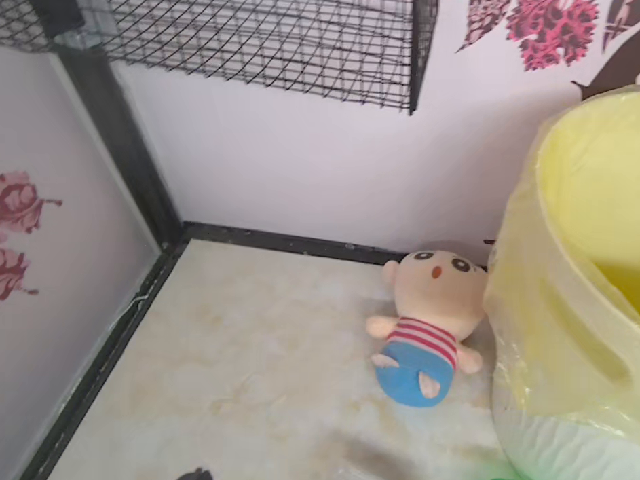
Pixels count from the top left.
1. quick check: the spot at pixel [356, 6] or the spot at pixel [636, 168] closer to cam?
The nearer one is the spot at pixel [636, 168].
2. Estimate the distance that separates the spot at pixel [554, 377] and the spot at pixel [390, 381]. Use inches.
Approximately 9.3 inches.
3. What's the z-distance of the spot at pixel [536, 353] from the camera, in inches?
9.7 inches, roughly.
